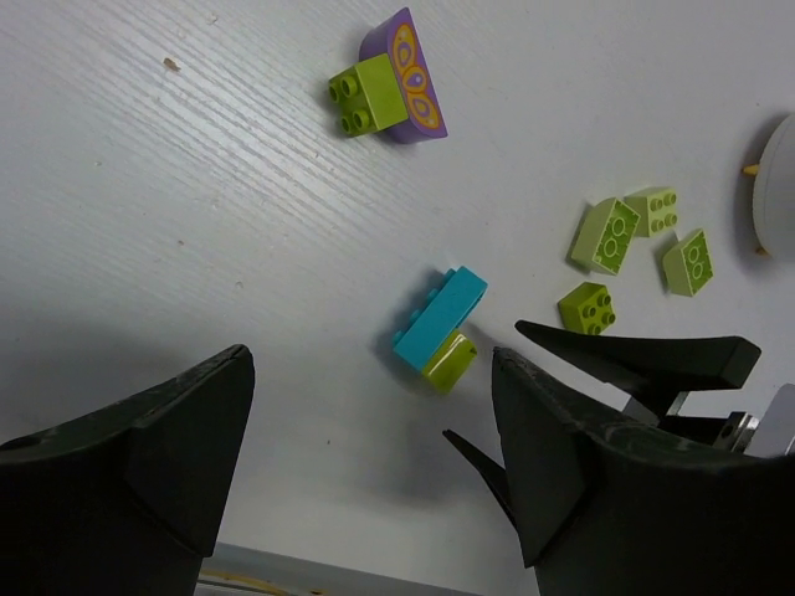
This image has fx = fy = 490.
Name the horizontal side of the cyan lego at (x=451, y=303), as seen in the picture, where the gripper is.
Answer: Left
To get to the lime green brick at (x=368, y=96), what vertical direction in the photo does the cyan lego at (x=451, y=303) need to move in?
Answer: Up
